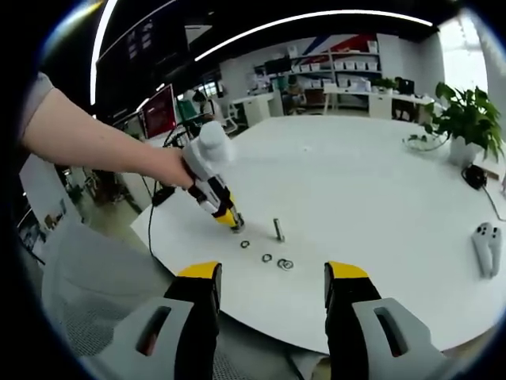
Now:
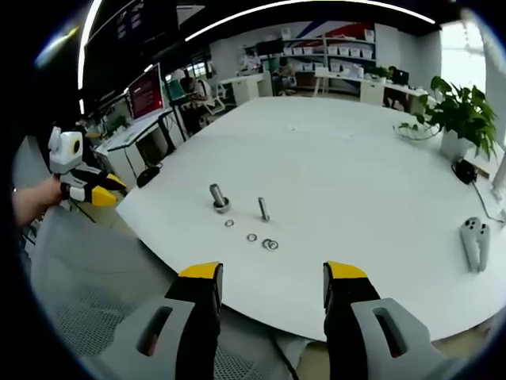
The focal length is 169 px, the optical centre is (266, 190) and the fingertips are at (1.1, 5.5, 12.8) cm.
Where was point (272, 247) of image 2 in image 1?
[287, 267]
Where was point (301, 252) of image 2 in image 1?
[315, 271]
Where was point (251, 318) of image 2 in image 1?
[263, 333]
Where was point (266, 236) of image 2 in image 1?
[281, 256]
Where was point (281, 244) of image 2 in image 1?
[296, 263]
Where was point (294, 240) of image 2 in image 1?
[308, 258]
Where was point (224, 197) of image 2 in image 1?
[239, 218]
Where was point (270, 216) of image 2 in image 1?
[285, 236]
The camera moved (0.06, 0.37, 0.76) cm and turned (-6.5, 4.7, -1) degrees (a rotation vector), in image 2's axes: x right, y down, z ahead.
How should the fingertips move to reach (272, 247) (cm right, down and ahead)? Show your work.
Match in image 1: (287, 267)
Lens distortion: small
With the camera's turn undone = (287, 267) rotated by (6.5, -4.7, 1) degrees = (271, 245)
Parallax in y = 245 - 247 = -2 px, too small to triangulate
Depth: about 27.8 cm
Right of the camera: about 1.1 cm
Down from the camera: about 9.9 cm
From the fingertips = (right, down, depth) - fingertips = (1.1, 9.9, 27.8) - (1.1, 5.5, 12.8) = (0.0, 4.4, 15.0) cm
If I closed now, would that point be between the fingertips? no
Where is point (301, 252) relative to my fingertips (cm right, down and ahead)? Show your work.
Match in image 1: (315, 271)
Lens distortion: too large to triangulate
Depth: about 26.3 cm
Right of the camera: about 5.9 cm
Down from the camera: about 10.4 cm
From the fingertips = (right, down, depth) - fingertips = (5.9, 10.4, 26.3) - (1.1, 5.5, 12.8) = (4.8, 4.9, 13.5) cm
If I closed now, would that point be between the fingertips? no
